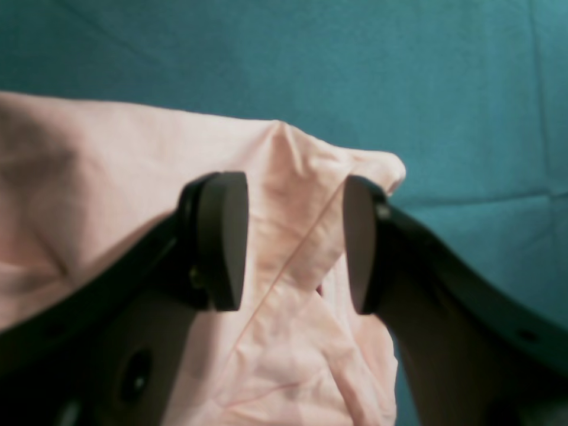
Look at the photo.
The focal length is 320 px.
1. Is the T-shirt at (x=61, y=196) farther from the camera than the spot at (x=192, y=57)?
No.
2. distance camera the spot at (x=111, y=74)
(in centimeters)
15.5 centimeters.
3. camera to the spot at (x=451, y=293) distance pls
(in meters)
0.061 meters.
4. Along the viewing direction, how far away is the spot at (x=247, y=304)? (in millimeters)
159 millimeters.
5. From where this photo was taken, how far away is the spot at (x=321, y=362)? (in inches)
6.8 inches.
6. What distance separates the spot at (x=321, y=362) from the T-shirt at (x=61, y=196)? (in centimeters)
14.1 centimeters.
